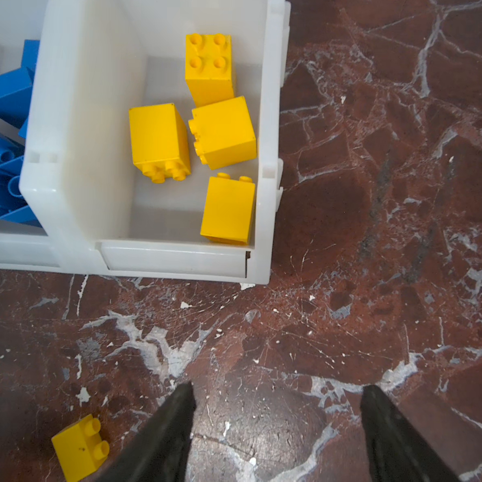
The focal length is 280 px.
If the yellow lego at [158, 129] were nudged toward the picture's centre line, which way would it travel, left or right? Right
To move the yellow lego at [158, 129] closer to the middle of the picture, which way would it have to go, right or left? Right
